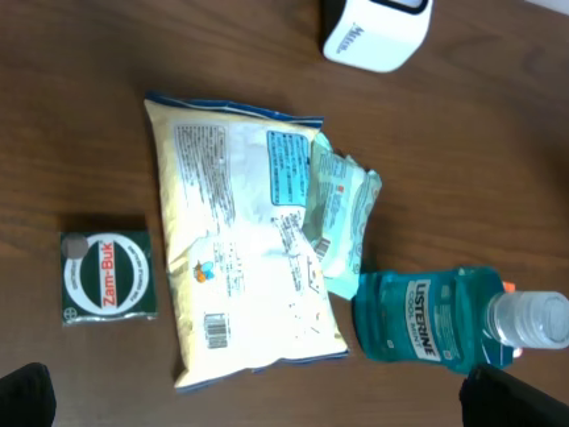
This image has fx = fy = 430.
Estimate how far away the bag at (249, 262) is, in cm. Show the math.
Real size: about 19.4 cm
Opposite edges: (232, 103), (261, 367)
Size in the image = sqrt((261 - 232)^2 + (367 - 103)^2) = 266 px
Depth = focal length * real size / size in the image = 430 * 19.4 / 266 = 31.4 cm
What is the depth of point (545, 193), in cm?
49.9
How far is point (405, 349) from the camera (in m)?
0.318
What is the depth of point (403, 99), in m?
0.444
